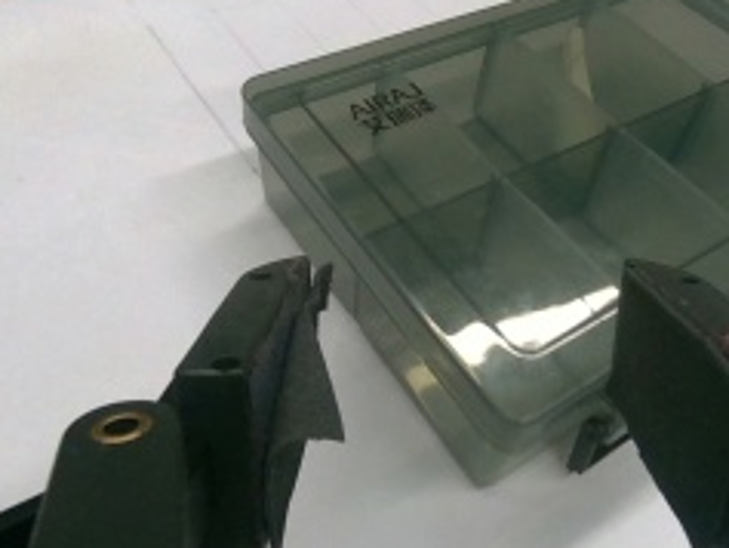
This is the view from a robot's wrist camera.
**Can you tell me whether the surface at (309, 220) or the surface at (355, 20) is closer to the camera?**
the surface at (309, 220)

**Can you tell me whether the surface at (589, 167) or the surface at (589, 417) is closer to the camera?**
the surface at (589, 417)

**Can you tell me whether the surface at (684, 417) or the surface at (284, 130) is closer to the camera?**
the surface at (684, 417)

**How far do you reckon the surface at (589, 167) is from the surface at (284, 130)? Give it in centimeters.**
10.0 cm

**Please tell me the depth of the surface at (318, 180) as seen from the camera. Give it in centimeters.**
18.3 cm

